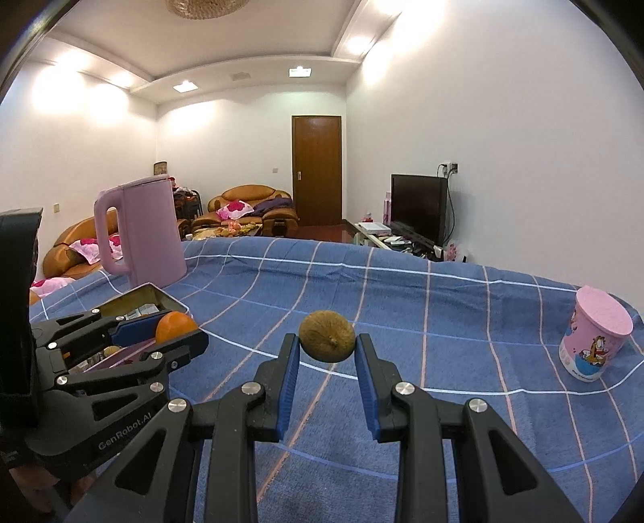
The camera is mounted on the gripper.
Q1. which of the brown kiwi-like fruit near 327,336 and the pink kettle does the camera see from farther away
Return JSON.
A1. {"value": "pink kettle"}

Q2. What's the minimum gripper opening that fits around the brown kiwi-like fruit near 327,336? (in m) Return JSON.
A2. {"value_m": 0.027}

